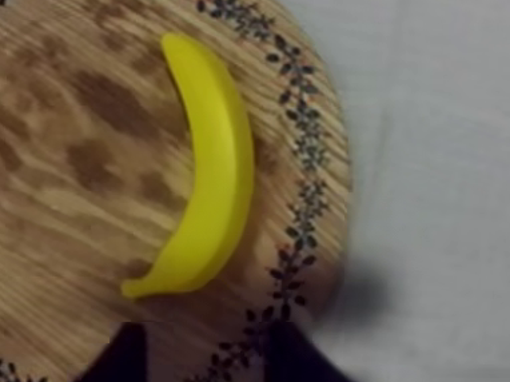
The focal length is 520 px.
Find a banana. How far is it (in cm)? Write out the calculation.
Location: (202, 243)
Edge pixels: (178, 291), (217, 56)
Size in pixels = sqrt((217 - 178)^2 + (291 - 56)^2) = 238 px
Actual size ≈ 13.8 cm
Distance from the camera = focal length * actual size / size in pixels = 520 * 13.8 / 238 = 30.2 cm
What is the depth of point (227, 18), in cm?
30.4
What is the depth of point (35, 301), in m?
0.34
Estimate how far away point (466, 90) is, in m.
0.28
